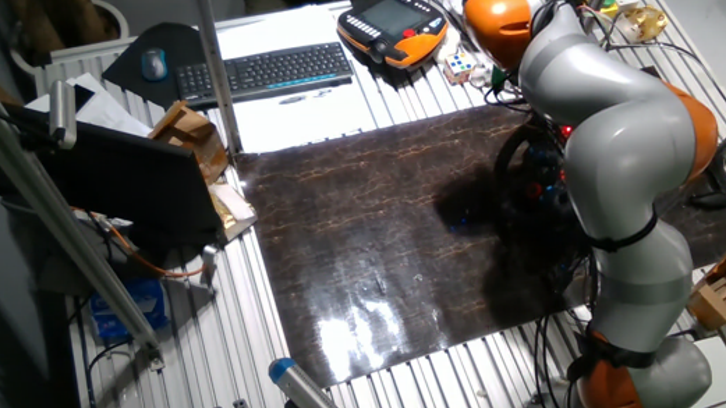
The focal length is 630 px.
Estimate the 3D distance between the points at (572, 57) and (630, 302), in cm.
37.5
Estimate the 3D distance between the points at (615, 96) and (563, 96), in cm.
7.5
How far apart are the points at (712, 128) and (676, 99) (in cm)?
6.2
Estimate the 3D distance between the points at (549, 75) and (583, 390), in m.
0.49
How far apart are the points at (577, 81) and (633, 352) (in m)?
0.41
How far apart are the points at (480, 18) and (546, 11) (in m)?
0.12
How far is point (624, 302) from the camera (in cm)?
92.4
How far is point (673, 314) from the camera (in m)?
0.92
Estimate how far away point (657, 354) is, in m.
0.94
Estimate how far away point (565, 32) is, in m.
0.99
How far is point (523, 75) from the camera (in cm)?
101.4
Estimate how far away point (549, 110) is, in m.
0.98
